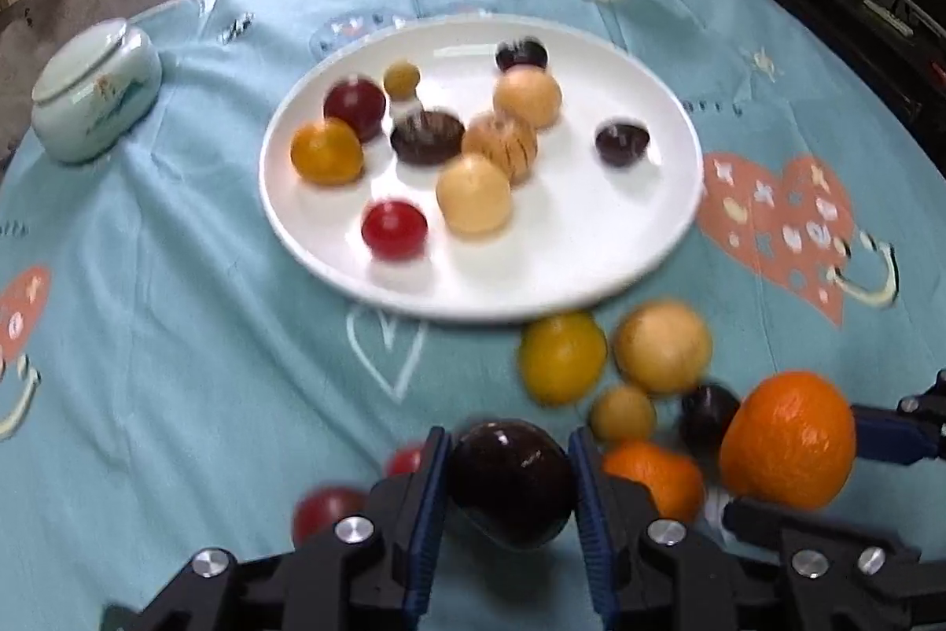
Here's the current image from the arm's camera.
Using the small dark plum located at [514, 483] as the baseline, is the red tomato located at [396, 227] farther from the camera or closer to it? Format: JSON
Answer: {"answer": "farther"}
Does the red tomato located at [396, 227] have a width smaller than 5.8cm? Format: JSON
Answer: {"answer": true}
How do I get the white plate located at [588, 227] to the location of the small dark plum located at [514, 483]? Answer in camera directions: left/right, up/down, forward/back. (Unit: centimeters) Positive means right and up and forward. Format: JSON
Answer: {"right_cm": -4.2, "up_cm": -8.5, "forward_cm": -15.1}
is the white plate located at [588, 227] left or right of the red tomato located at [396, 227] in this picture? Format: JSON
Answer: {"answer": "right"}
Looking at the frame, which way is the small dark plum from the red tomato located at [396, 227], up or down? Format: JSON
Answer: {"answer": "down"}
